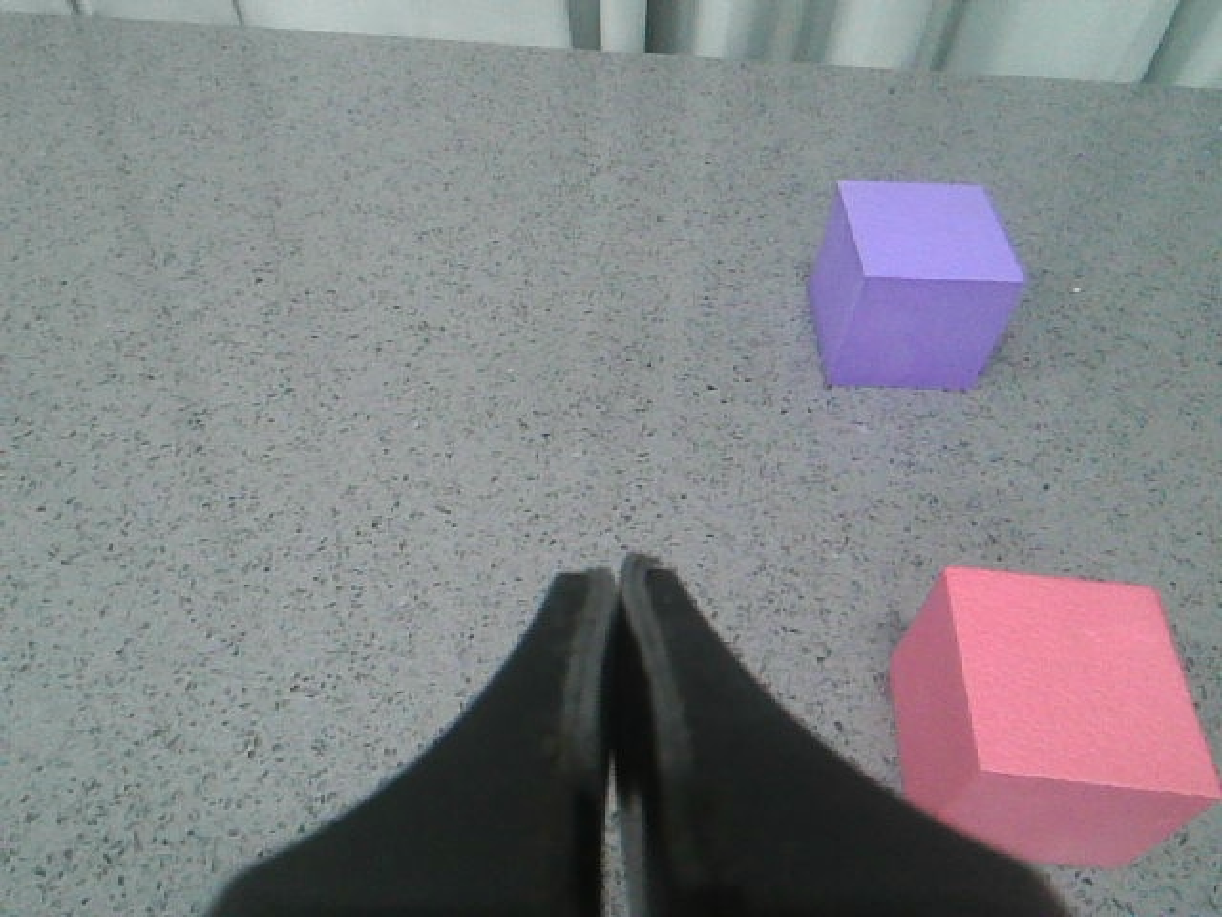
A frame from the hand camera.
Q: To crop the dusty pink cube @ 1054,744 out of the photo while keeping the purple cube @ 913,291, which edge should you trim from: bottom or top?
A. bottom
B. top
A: A
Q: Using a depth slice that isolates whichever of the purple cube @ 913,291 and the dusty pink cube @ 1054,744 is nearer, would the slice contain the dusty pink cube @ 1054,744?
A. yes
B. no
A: A
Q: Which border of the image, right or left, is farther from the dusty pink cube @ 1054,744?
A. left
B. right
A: A
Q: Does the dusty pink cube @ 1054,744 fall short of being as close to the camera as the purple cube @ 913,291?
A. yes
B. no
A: B
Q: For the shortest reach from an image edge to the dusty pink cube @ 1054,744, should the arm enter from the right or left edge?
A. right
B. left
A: A
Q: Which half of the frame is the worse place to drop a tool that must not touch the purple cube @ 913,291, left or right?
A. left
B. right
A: B
